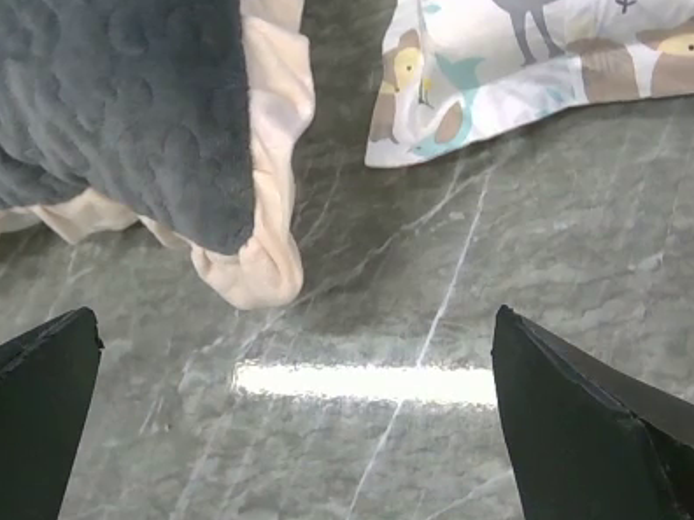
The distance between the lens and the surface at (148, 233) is 503 mm.
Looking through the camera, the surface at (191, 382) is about 451 mm away.
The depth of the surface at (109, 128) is 363 mm.
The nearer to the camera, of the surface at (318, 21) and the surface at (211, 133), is the surface at (211, 133).
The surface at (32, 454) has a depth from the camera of 114 mm.
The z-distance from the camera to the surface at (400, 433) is 383 mm.
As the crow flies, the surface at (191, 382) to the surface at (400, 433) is 149 mm.
